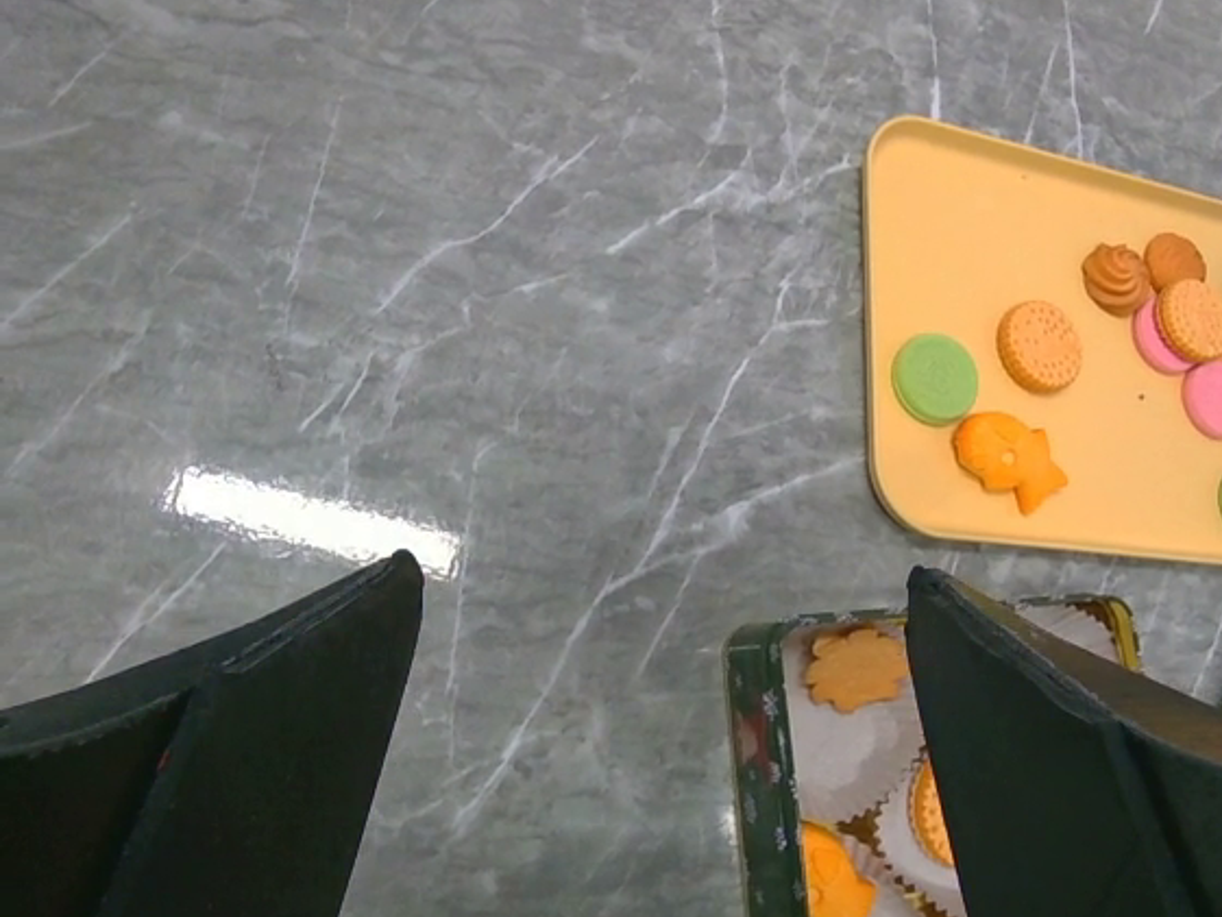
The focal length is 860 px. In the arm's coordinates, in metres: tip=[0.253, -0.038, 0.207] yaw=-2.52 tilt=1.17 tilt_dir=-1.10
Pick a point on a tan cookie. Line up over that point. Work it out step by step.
Tan cookie: pixel (859, 669)
Going straight down, the gripper lands at: (504, 649)
Error right in the image ≈ 0.141 m
Error up in the image ≈ -0.005 m
Image right, in the arm's axes = (cos(yaw), sin(yaw)) = (cos(-2.52), sin(-2.52)) = (-0.813, -0.582)
Image up, in the arm's axes = (-sin(yaw), cos(yaw)) = (0.582, -0.813)
Move = error right · image right + error up · image up = 0.141 · (-0.813, -0.582) + (-0.005) · (0.582, -0.813) = (-0.118, -0.078) m
Target = tip + move = (0.253, -0.038) + (-0.118, -0.078) = (0.135, -0.116) m
Distance to move = √((-0.118)² + (-0.078)²) = 0.141 m
Lined up already (within 0.02 m)? 0.141 ≥ 0.02, so no
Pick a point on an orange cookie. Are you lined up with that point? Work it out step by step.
Orange cookie: pixel (1037, 343)
Going straight down, the gripper lands at: (504, 649)
Error right in the image ≈ 0.254 m
Error up in the image ≈ 0.161 m
Image right, in the arm's axes = (cos(yaw), sin(yaw)) = (cos(-2.52), sin(-2.52)) = (-0.813, -0.582)
Image up, in the arm's axes = (-sin(yaw), cos(yaw)) = (0.582, -0.813)
Move = error right · image right + error up · image up = 0.254 · (-0.813, -0.582) + 0.161 · (0.582, -0.813) = (-0.113, -0.279) m
Target = tip + move = (0.253, -0.038) + (-0.113, -0.279) = (0.140, -0.317) m
Distance to move = √((-0.113)² + (-0.279)²) = 0.301 m
Lined up (within 0.02 m)? 0.301 ≥ 0.02, so no
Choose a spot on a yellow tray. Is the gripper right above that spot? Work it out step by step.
Yellow tray: pixel (985, 225)
Going straight down, the gripper lands at: (504, 649)
Error right in the image ≈ 0.236 m
Error up in the image ≈ 0.230 m
Image right, in the arm's axes = (cos(yaw), sin(yaw)) = (cos(-2.52), sin(-2.52)) = (-0.813, -0.582)
Image up, in the arm's axes = (-sin(yaw), cos(yaw)) = (0.582, -0.813)
Move = error right · image right + error up · image up = 0.236 · (-0.813, -0.582) + 0.230 · (0.582, -0.813) = (-0.058, -0.324) m
Target = tip + move = (0.253, -0.038) + (-0.058, -0.324) = (0.195, -0.362) m
Distance to move = √((-0.058)² + (-0.324)²) = 0.329 m
Lined up (within 0.02 m)? 0.329 ≥ 0.02, so no
